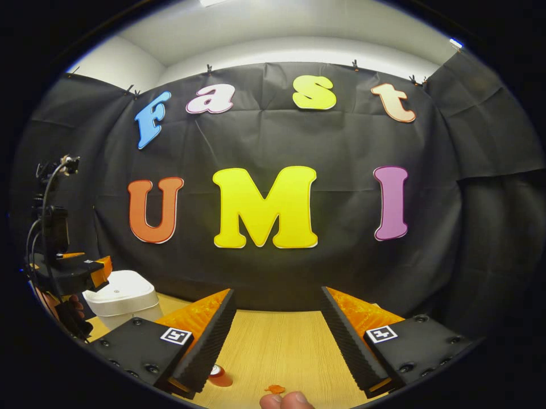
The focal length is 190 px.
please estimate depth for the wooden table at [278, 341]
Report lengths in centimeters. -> About 43.8 centimeters
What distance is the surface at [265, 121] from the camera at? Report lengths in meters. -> About 0.635 meters
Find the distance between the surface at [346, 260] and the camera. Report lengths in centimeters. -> About 57.5 centimeters
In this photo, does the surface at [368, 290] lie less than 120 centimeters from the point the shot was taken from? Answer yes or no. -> Yes
